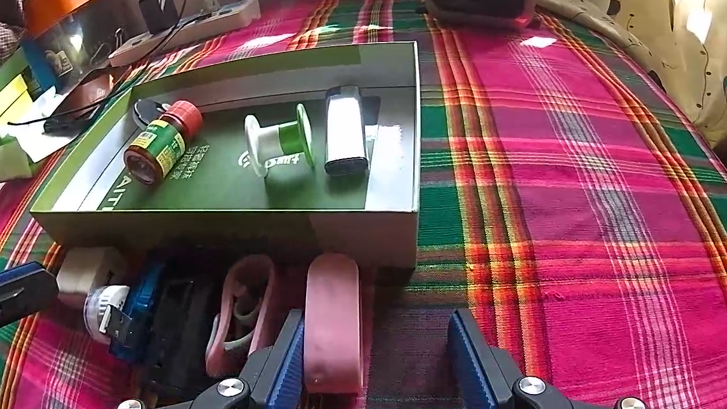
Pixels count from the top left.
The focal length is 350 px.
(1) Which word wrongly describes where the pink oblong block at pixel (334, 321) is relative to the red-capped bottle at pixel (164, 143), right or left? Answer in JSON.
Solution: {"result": "left"}
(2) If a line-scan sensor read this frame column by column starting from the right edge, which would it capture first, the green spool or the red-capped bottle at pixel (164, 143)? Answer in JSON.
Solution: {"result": "the green spool"}
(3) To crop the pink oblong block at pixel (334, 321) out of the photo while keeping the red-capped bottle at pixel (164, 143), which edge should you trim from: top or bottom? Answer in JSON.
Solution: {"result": "bottom"}
